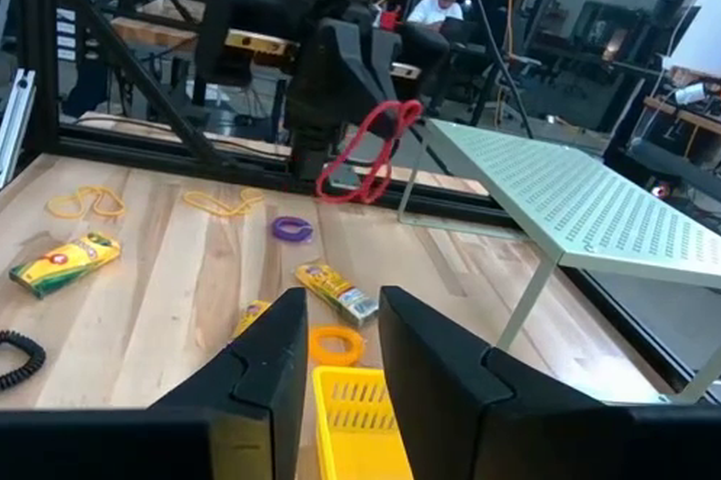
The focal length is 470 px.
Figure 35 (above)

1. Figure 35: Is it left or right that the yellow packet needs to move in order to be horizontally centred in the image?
Right.
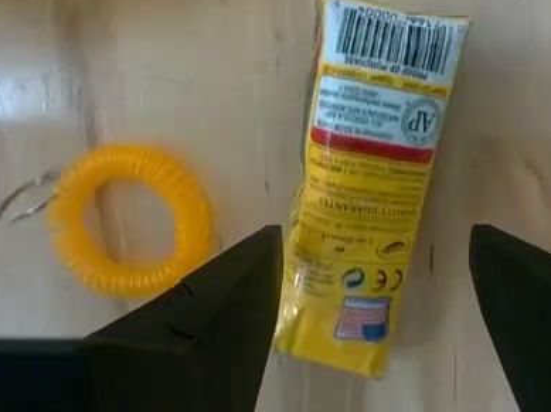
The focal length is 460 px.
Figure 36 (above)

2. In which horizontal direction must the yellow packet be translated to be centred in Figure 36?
Left.
